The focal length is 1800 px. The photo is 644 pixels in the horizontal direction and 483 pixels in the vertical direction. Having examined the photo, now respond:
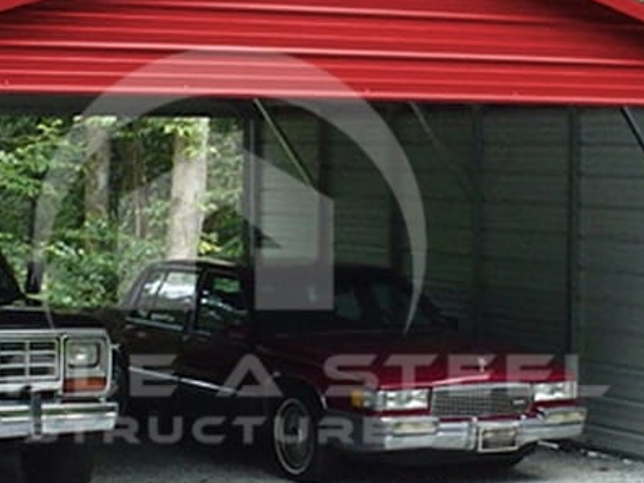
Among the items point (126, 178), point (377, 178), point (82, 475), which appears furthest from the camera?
point (126, 178)

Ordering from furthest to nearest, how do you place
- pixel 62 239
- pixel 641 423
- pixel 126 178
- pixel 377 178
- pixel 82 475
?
pixel 126 178 > pixel 62 239 > pixel 377 178 > pixel 641 423 > pixel 82 475

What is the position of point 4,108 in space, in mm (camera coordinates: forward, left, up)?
(14994, 2672, 1120)

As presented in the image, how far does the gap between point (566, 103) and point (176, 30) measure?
2.68 meters

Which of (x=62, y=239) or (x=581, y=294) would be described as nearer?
(x=581, y=294)

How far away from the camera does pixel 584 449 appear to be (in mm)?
14345

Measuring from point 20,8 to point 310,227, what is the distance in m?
8.23

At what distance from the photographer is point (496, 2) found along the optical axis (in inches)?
443

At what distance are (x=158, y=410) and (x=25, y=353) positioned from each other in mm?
3980

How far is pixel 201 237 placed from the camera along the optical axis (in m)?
25.2

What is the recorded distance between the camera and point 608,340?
14.1 meters

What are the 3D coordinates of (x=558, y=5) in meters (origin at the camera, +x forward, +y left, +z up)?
(11.47, -1.48, 1.48)

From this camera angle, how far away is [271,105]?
17.5m

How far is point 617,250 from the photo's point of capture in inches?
549

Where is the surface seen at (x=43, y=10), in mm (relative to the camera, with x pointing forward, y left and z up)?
(9717, 1516, 1258)

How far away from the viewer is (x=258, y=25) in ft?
34.1

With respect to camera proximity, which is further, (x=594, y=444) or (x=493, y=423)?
(x=594, y=444)

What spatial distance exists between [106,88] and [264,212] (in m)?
8.46

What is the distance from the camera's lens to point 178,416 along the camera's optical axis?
1444cm

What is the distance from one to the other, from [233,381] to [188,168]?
10163 millimetres

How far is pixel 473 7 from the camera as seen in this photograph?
1117cm

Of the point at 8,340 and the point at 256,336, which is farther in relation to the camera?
the point at 256,336

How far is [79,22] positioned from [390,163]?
7.04 meters
